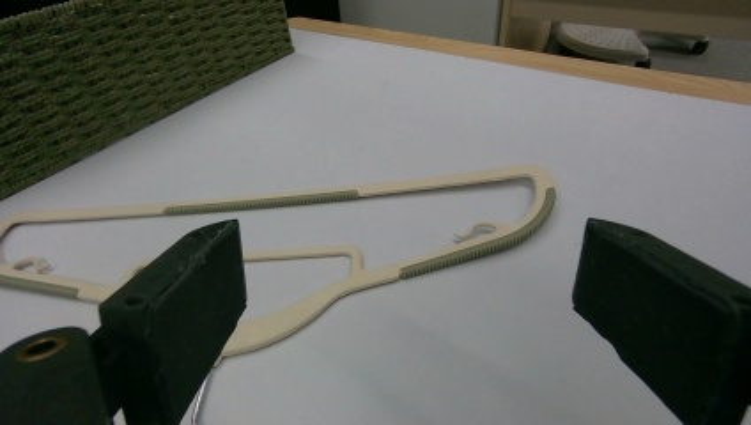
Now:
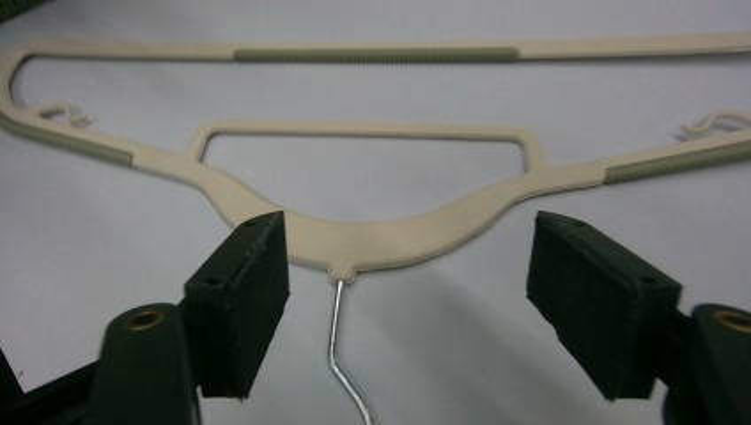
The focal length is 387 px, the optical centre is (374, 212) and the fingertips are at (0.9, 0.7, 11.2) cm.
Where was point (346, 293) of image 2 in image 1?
[213, 374]
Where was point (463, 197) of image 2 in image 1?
[304, 297]
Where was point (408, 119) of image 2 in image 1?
[277, 246]
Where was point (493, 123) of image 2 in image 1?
[334, 243]
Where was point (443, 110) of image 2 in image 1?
[302, 238]
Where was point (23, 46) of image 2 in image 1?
[11, 218]
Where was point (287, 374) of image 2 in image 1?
out of view
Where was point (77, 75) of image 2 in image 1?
[48, 235]
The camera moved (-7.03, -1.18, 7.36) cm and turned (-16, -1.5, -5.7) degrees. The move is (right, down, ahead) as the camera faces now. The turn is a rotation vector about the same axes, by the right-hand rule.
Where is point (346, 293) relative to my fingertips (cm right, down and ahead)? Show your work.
Same point in image 1: (213, 374)
Lens distortion: small
Without the rotation = (213, 374) rotated by (16, 1.5, 5.7) degrees = (226, 242)
Parallax in x = 226 - 346 = -120 px
Pixels from centre = 226 - 374 = -148 px
Depth = (focal length * move right - pixels from centre * move ahead) / parallax = (387 * (-7.03) - (-148) * 7.36) / (-120) = (-2720.61 - (-1089.28)) / (-120) = -1631.33 / (-120) = 13.6 cm
Right of the camera = (x - centre x) * depth / focal length = (346 - 374) * 13.6 / 387 = -1.0 cm
Down from the camera = (y - centre y) * depth / focal length = (293 - 212) * 13.6 / 387 = 2.8 cm
Offset = (right, down, depth) - fingertips = (-1.0, 2.8, 13.6) - (0.9, 0.7, 11.2) = (-1.9, 2.1, 2.4) cm
Between the fingers? no
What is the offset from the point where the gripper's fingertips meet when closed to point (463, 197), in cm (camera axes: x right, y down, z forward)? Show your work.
Same point in image 1: (304, 297)
Lens distortion: small
Without the rotation = (304, 297) rotated by (16, 1.5, 5.7) degrees = (313, 181)
Parallax in x = 313 - 463 = -150 px
Pixels from centre = 313 - 374 = -61 px
Depth = (focal length * move right - pixels from centre * move ahead) / parallax = (387 * (-7.03) - (-61) * 7.36) / (-150) = (-2720.61 - (-448.96)) / (-150) = -2271.65 / (-150) = 15.1 cm
Right of the camera = (x - centre x) * depth / focal length = (463 - 374) * 15.1 / 387 = 3.5 cm
Down from the camera = (y - centre y) * depth / focal length = (197 - 212) * 15.1 / 387 = -0.6 cm
Offset = (right, down, depth) - fingertips = (3.5, -0.6, 15.1) - (0.9, 0.7, 11.2) = (2.6, -1.3, 3.9) cm
Between the fingers? no
